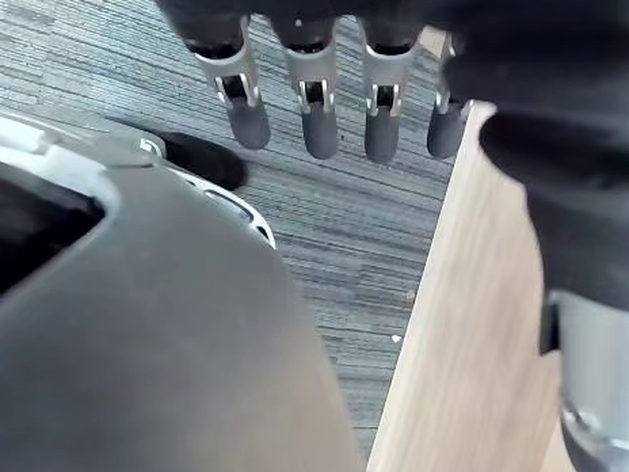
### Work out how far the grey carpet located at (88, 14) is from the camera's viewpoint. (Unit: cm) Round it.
53 centimetres

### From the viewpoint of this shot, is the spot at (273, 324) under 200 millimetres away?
yes

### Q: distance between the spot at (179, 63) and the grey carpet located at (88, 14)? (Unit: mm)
108 millimetres

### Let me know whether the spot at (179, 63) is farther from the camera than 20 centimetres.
yes

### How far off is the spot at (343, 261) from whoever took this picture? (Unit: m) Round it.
0.67 metres

